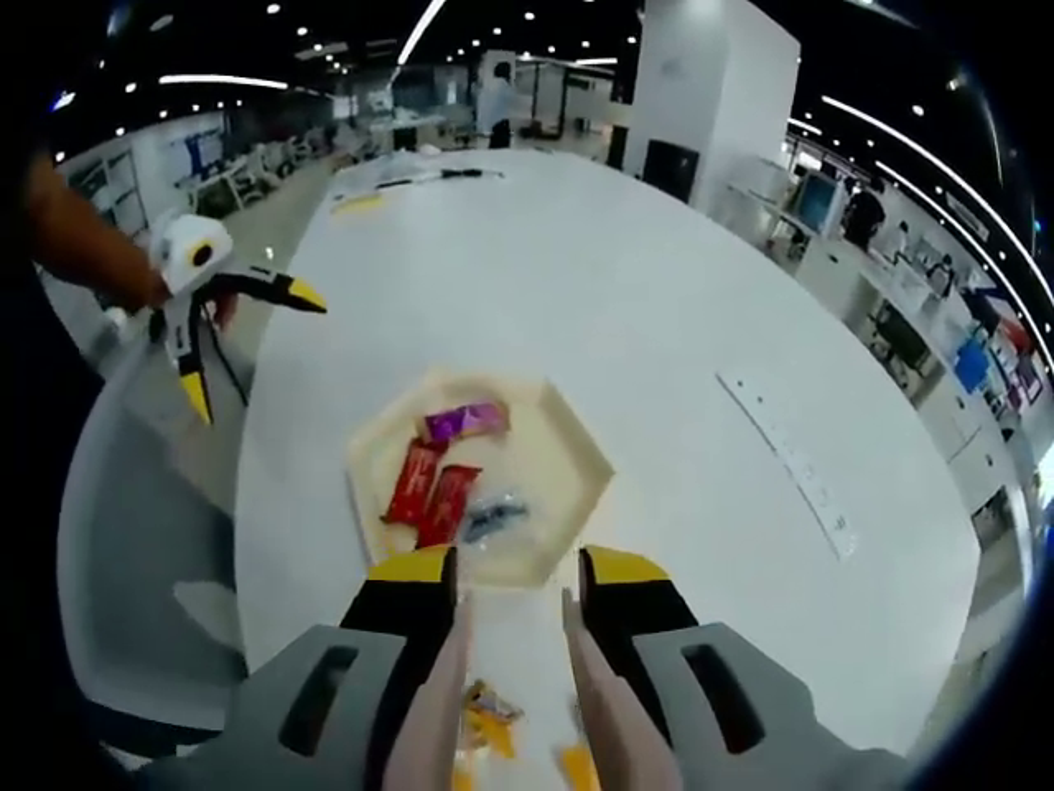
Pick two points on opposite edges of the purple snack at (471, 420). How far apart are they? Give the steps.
Physical size ≈ 8.5 cm
Edge pixels: (418, 431), (508, 414)
Size in pixels = sqrt((508 - 418)^2 + (431 - 414)^2) = 92 px
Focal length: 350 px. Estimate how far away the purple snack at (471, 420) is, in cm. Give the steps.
Distance = focal length * physical size / size in pixels = 350 * 8.5 / 92 = 32.3 cm
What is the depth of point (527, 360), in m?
0.402
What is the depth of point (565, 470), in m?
0.301
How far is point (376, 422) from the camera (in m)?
0.293
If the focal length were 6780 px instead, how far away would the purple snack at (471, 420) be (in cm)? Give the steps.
Distance = focal length * physical size / size in pixels = 6780 * 8.5 / 92 = 626.4 cm
